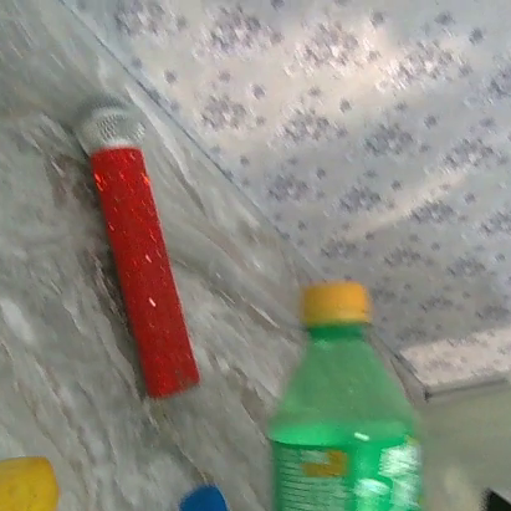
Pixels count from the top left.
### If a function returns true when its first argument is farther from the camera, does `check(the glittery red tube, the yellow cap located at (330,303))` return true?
Yes.

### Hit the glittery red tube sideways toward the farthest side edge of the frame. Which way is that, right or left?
Right.

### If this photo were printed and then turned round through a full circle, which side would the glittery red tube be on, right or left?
Left.

